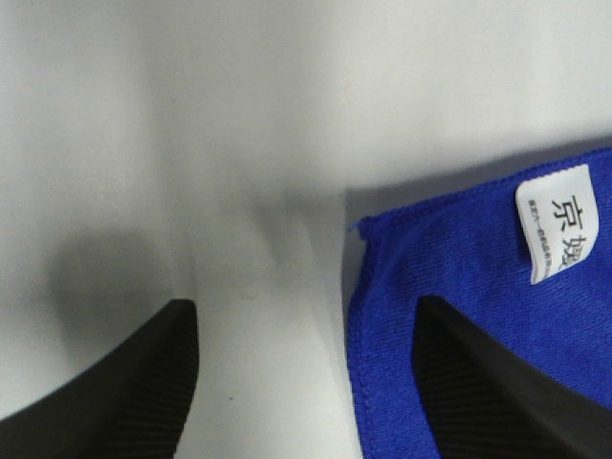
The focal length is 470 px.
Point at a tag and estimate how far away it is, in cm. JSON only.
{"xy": [560, 224], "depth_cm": 14.0}
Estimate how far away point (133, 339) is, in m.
0.094
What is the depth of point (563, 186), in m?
0.141
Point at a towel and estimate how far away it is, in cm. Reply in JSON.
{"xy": [449, 287], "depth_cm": 14.4}
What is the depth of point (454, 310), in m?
0.108
